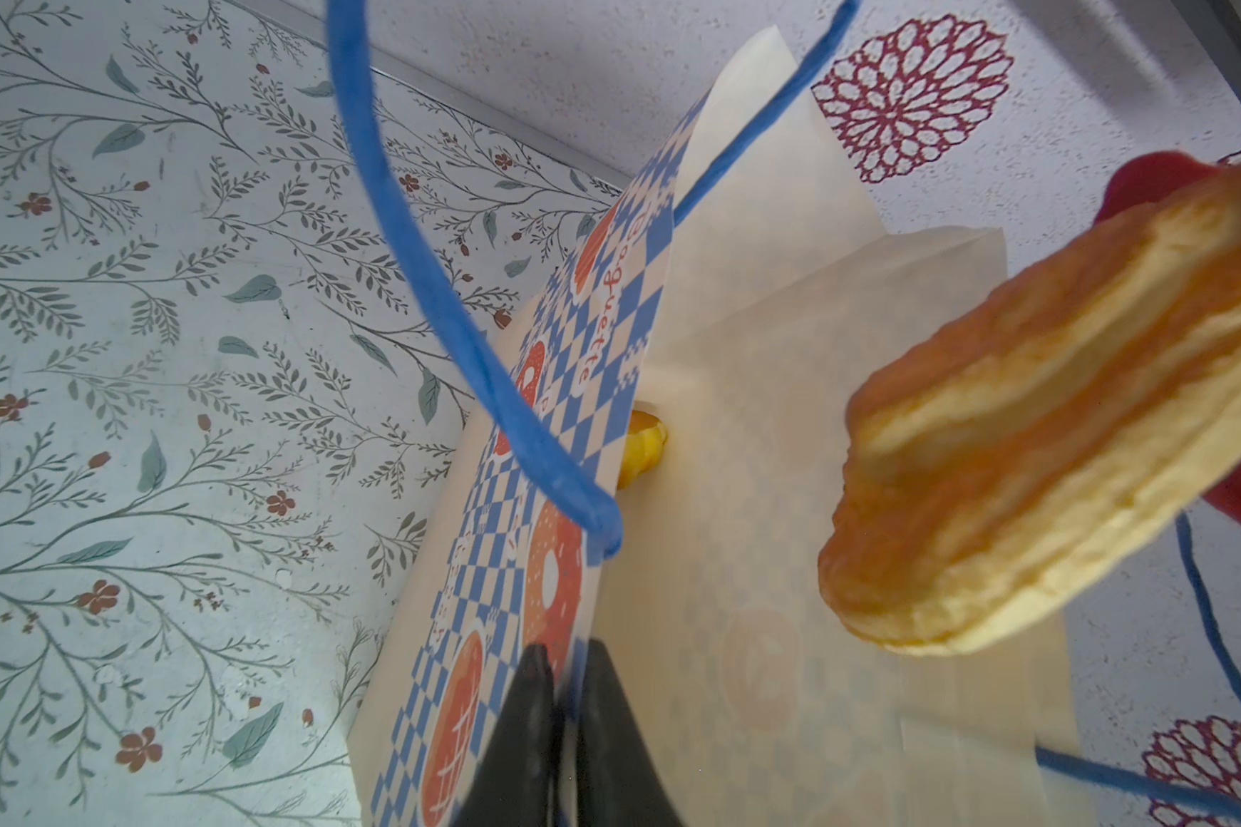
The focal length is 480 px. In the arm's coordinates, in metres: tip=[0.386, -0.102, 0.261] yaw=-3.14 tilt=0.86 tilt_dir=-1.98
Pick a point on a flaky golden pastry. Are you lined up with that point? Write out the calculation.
Flaky golden pastry: pixel (1048, 427)
Spot straight below the gripper: (494, 638)
Offset right in the picture: about 0.093 m
Offset up in the picture: about 0.045 m
Picture right, in the arm's axes = (cos(yaw), sin(yaw)) = (cos(-3.14), sin(-3.14)) = (-1.000, -0.002)
Picture up, in the arm's axes = (-sin(yaw), cos(yaw)) = (0.002, -1.000)
Move = offset right * picture right + offset up * picture up = 0.093 * (-1.000, -0.002) + 0.045 * (0.002, -1.000) = (-0.093, -0.045) m
Goal = tip + move = (0.386, -0.102) + (-0.093, -0.045) = (0.293, -0.147) m
Distance to move = sqrt((-0.093)^2 + (-0.045)^2) = 0.103 m
Lined up (within 0.02 m)? 0.103 >= 0.02, so no
